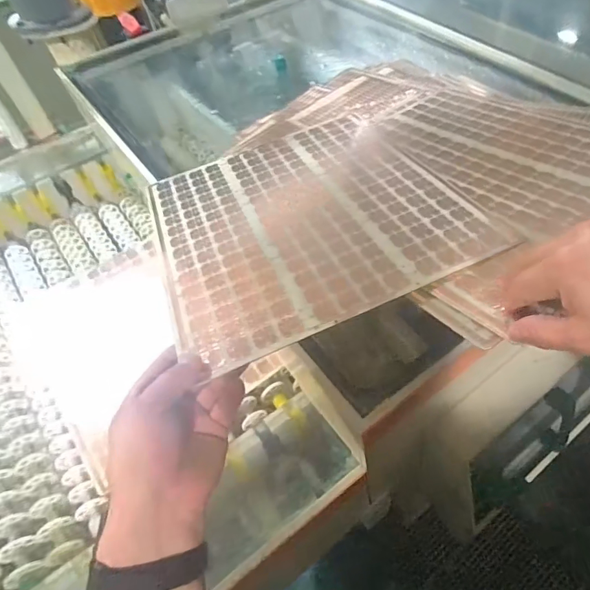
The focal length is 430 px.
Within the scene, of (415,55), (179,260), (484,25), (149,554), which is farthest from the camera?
(484,25)

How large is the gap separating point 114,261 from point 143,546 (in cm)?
61.4

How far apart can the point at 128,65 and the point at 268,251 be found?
2.205ft

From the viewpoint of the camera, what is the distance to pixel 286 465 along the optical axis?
0.547m

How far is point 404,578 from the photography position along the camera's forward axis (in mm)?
647

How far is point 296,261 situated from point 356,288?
81mm

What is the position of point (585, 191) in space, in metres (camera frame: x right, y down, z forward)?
(0.299, -0.107, 0.405)

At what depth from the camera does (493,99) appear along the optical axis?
23.37 inches

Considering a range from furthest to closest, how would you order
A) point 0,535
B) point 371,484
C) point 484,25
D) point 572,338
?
point 484,25 → point 371,484 → point 0,535 → point 572,338

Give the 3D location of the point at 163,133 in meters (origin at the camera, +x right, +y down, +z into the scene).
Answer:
(-0.269, -0.341, 0.985)

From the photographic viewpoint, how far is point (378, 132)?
60.5cm

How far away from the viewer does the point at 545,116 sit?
54.6cm

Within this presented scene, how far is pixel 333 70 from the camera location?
0.809 m

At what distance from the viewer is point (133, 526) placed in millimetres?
307

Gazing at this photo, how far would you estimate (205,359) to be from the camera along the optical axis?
1.239 feet

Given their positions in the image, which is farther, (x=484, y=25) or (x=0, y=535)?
(x=484, y=25)

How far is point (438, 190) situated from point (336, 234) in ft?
0.424

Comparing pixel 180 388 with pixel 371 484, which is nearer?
pixel 180 388

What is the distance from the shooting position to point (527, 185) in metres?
0.436

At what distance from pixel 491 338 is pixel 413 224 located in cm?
16.3

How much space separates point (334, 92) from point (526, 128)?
32.3 centimetres

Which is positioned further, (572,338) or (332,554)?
(332,554)

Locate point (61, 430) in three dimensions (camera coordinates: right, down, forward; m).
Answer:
(-0.325, 0.196, 0.660)
